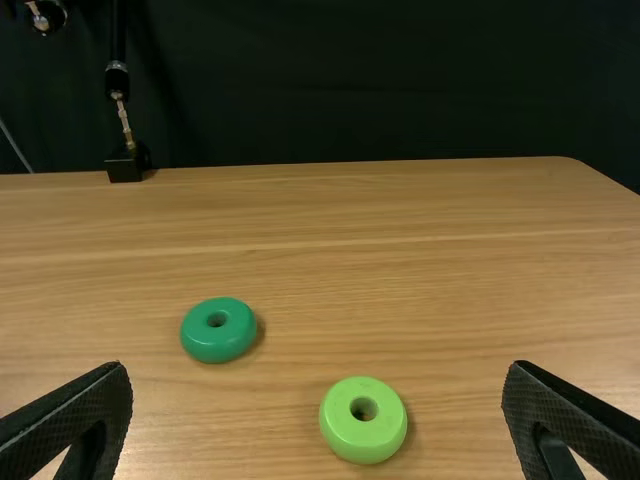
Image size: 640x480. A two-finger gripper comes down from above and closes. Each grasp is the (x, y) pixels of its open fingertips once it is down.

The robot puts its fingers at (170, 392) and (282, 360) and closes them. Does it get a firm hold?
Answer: No

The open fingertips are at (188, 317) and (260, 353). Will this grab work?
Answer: Yes

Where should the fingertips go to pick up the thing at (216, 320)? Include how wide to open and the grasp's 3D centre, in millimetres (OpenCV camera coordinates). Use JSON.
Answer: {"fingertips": [[168, 349], [269, 323]], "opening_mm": 79, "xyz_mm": [-73, 74, 306]}

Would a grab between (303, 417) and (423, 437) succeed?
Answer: Yes

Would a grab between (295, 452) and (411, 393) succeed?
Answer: Yes

